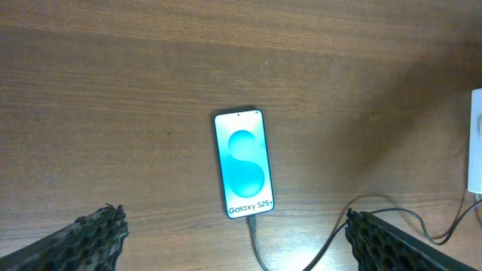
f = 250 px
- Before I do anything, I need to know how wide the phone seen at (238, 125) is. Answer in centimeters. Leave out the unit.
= 7.3
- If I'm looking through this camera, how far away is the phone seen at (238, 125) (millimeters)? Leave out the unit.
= 363
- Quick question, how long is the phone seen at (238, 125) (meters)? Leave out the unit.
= 0.156
